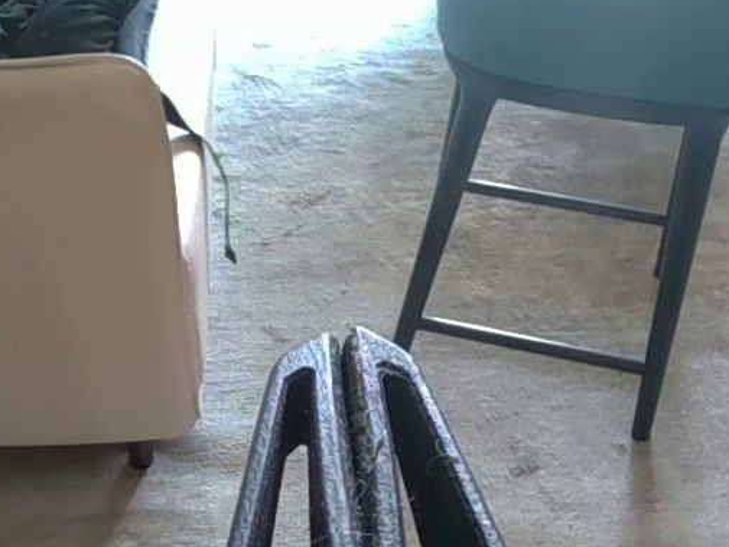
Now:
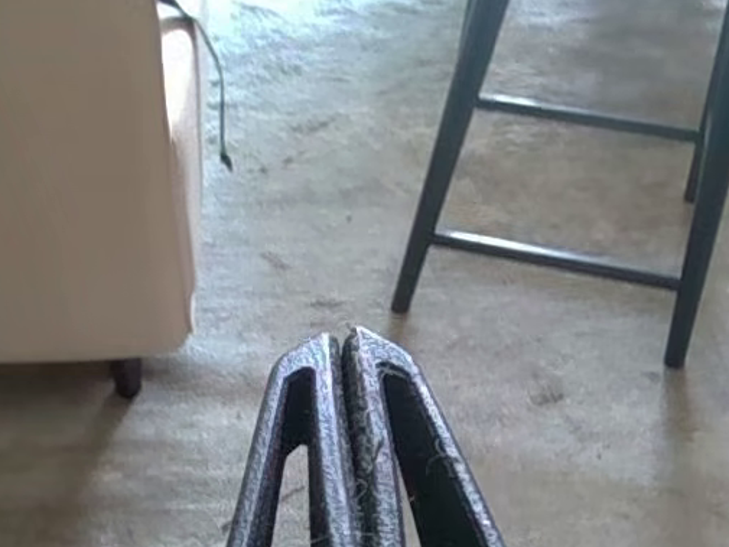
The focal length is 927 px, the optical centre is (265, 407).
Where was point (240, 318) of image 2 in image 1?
[243, 391]
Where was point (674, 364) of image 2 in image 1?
[641, 437]
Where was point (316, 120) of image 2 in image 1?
[314, 193]
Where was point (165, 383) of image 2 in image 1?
[174, 454]
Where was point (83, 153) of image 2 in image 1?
[105, 278]
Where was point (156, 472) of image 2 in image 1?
[167, 541]
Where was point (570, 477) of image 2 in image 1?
[543, 545]
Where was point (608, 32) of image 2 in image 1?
hidden
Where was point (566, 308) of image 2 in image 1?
[543, 381]
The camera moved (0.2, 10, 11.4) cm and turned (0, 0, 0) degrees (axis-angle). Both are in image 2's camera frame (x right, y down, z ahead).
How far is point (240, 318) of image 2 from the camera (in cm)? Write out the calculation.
Match in image 1: (243, 391)
Lens distortion: small
With the camera's turn undone = (243, 391) rotated by (0, 0, 0) degrees = (243, 391)
Parallax in y = 391 − 318 = 73 px
Pixels from centre = 391 − 407 = -16 px
Depth = (focal length × move down − pixels from centre × move ahead) ÷ parallax = (927 × 10 − (-16) × 11.4) ÷ 73 = (9270 − (-182.4)) ÷ 73 = 9452.4 ÷ 73 = 129.5 cm
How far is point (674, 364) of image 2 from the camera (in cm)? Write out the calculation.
Match in image 1: (641, 437)
Lens distortion: small
With the camera's turn undone = (641, 437) rotated by (0, 0, 0) degrees = (641, 437)
Parallax in y = 437 − 364 = 73 px
Pixels from centre = 437 − 407 = 30 px
Depth = (focal length × move down − pixels from centre × move ahead) ÷ parallax = (927 × 10 − 30 × 11.4) ÷ 73 = (9270 − 342) ÷ 73 = 8928 ÷ 73 = 122.3 cm
